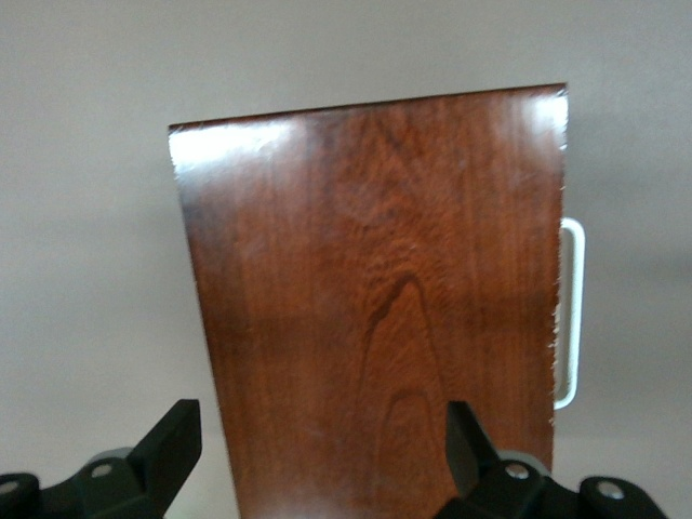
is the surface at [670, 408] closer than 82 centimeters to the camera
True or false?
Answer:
true
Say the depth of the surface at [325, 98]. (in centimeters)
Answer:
46.6 centimeters
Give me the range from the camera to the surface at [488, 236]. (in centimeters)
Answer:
27.6 centimeters
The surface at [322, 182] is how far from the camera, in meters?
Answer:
0.281 meters
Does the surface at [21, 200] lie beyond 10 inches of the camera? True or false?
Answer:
true
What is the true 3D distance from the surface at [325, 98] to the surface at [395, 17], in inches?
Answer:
4.3 inches
